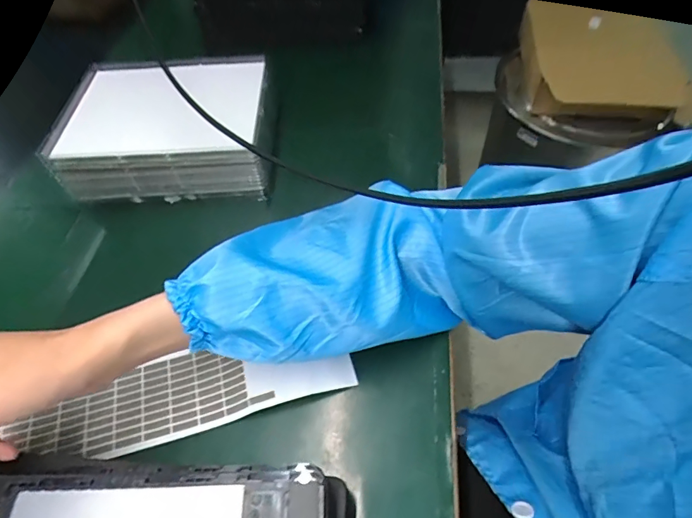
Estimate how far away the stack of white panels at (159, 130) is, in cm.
47.2
